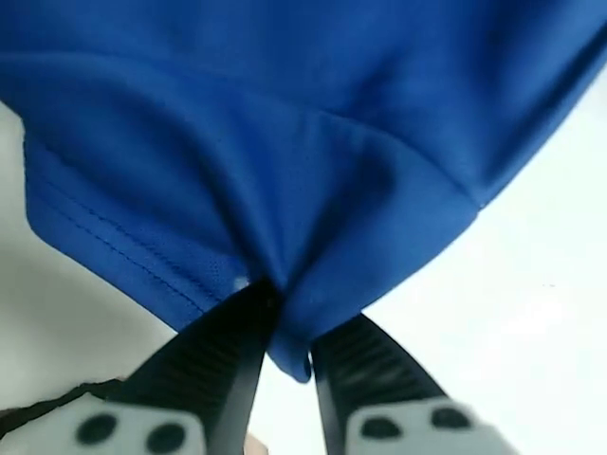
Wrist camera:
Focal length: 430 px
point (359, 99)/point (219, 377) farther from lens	point (359, 99)
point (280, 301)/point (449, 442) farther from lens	point (280, 301)
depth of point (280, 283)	130 mm
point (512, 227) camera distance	144 mm
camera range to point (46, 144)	131 mm
